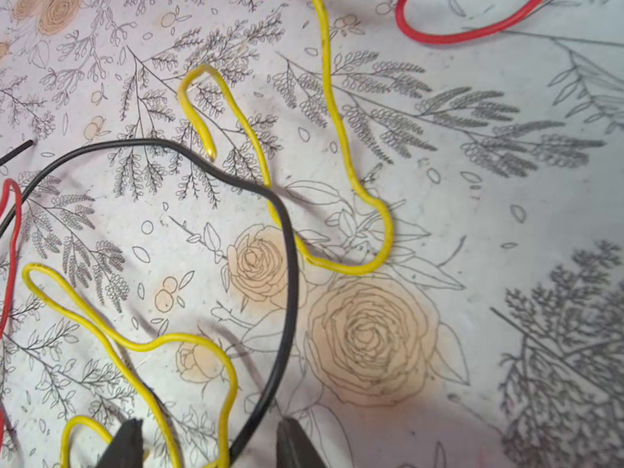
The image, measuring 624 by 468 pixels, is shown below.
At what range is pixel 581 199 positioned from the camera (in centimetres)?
13.3

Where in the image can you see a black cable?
(292, 302)

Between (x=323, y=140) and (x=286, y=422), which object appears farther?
(x=323, y=140)

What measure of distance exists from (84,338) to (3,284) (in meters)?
0.063

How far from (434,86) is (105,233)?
0.143m

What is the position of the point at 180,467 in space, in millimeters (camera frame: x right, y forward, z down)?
(-44, 127, 73)

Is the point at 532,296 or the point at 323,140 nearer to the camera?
the point at 532,296

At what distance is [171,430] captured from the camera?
0.132m

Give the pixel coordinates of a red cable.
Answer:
(7,302)

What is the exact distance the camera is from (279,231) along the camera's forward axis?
146 mm

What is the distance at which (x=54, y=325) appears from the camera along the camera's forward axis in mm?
152

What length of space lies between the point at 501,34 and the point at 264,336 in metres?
0.126

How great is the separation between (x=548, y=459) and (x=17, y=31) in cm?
33.4

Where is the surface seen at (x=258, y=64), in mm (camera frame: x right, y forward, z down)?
(-25, 172, -71)

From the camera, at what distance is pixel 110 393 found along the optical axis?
139 mm

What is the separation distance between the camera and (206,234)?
0.497 ft

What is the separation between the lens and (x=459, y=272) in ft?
0.435

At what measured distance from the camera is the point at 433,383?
4.91 inches
